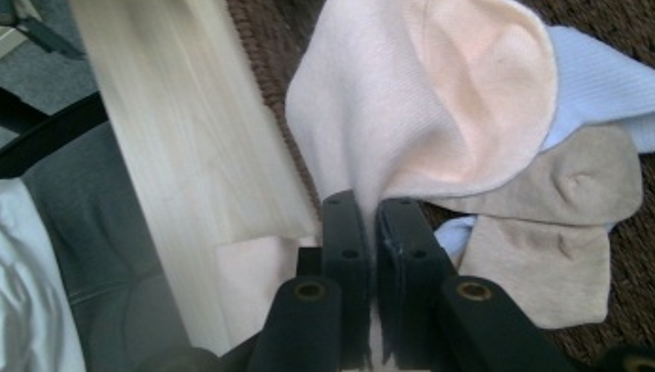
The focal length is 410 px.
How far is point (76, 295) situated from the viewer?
0.410 m

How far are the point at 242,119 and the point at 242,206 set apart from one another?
0.225 ft

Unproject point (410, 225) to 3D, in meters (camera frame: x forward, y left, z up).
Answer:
(0.091, -0.018, -0.009)

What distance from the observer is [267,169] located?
318 millimetres

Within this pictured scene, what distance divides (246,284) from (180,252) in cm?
6.2

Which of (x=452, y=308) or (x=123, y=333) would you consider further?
(x=123, y=333)

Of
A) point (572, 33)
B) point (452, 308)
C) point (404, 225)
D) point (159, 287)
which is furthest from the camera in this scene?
point (159, 287)

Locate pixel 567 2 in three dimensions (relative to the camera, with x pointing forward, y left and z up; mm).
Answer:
(282, -164, 125)

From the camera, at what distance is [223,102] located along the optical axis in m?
0.332

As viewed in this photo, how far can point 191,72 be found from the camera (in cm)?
34.1

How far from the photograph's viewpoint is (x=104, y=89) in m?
0.359

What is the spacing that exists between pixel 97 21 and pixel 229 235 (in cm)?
22.9

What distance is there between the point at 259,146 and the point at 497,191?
175 mm

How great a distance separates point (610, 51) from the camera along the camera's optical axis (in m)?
0.252

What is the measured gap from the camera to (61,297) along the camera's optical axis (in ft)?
1.316

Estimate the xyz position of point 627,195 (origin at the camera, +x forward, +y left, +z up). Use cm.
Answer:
(23.5, -17.4, -0.5)

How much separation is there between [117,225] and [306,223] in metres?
0.250

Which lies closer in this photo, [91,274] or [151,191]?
[151,191]

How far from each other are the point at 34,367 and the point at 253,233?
25.5 centimetres

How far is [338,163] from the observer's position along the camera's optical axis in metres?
0.123

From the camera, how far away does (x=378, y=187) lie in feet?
0.356

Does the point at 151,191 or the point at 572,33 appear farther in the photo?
the point at 151,191

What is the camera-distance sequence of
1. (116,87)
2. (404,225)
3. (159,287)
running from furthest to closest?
(159,287) > (116,87) > (404,225)
